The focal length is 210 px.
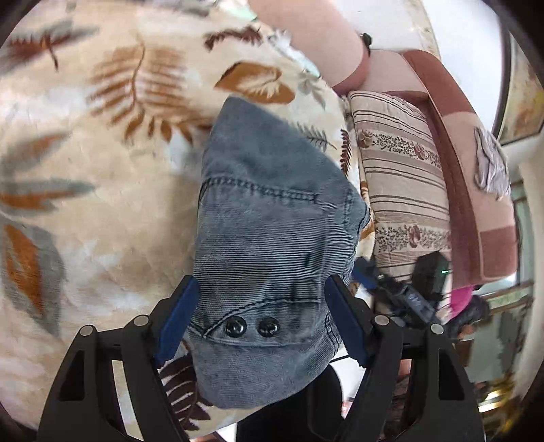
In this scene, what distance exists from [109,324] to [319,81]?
65.8 centimetres

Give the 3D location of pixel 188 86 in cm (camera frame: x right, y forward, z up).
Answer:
(-7.9, 18.1, 14.6)

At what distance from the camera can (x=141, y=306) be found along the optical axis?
4.65 inches

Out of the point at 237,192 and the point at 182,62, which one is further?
the point at 182,62

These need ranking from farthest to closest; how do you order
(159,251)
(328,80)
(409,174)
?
(328,80) → (409,174) → (159,251)

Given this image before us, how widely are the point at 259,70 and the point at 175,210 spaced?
282 mm

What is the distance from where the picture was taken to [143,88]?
5.62 inches

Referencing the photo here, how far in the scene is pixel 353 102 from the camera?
503mm

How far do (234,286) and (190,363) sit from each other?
0.276 ft

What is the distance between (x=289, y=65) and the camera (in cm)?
36.9

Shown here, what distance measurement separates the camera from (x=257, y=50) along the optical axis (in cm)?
29.4

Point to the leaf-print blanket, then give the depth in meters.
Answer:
[102,210], 0.111 meters

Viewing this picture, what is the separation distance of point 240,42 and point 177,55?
0.154 meters

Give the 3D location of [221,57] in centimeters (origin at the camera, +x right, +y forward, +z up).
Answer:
(-5.8, 22.4, 23.3)

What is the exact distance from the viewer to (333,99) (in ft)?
1.684

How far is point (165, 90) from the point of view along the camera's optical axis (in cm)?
16.0

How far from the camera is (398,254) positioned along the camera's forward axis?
38.9cm

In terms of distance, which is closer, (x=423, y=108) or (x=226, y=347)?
(x=226, y=347)
